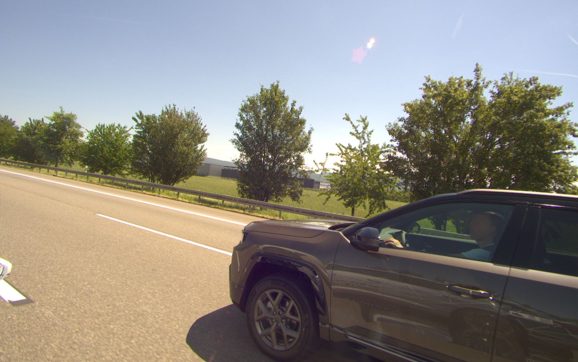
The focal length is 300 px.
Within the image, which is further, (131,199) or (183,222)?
(131,199)

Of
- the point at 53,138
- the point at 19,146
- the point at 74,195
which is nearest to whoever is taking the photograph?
the point at 74,195

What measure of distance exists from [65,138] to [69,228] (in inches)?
1603

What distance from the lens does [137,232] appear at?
24.2 feet

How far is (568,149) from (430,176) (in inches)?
248

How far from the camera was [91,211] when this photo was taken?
381 inches

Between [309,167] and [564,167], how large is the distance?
12843 millimetres

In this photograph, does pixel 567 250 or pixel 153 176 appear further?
pixel 153 176

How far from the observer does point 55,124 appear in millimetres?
38064

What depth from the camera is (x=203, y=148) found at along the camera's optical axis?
26418 mm

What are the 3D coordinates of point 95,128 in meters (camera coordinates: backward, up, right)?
(-34.07, 6.67, -22.31)

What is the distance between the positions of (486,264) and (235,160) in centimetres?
1857

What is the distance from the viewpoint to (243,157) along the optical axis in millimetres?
20886

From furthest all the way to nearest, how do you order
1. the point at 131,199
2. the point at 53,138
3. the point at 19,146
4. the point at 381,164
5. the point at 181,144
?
1. the point at 19,146
2. the point at 53,138
3. the point at 181,144
4. the point at 381,164
5. the point at 131,199

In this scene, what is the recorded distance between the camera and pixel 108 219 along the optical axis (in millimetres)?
8678

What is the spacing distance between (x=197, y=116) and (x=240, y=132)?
8030 mm

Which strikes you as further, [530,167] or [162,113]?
[162,113]

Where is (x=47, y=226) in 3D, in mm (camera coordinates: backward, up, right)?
(-6632, -809, -5424)

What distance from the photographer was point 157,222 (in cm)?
926

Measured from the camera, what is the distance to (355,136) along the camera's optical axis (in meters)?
17.4

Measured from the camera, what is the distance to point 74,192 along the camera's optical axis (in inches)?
592

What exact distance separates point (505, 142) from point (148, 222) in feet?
50.0

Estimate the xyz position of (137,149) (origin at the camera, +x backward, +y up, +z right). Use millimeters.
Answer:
(-27819, 3525, -14335)
